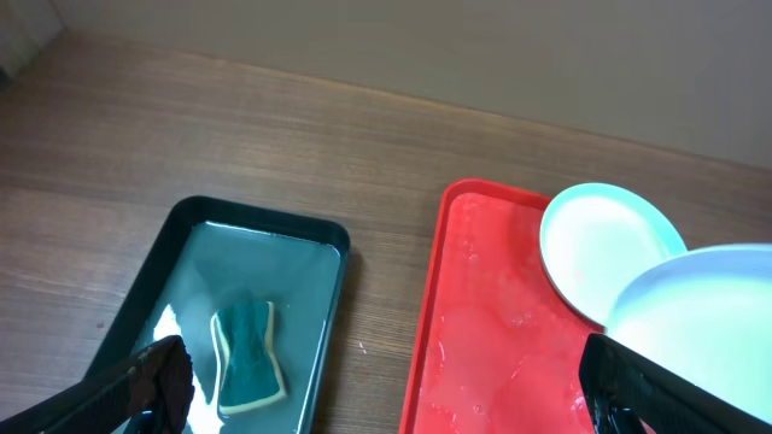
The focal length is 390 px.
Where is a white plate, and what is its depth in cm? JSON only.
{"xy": [607, 236], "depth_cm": 48.7}
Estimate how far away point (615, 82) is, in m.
0.519
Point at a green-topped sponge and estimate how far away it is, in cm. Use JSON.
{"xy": [250, 386], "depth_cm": 32.8}
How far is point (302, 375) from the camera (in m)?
0.363
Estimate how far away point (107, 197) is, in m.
0.436
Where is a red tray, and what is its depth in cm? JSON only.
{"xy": [502, 333], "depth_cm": 41.0}
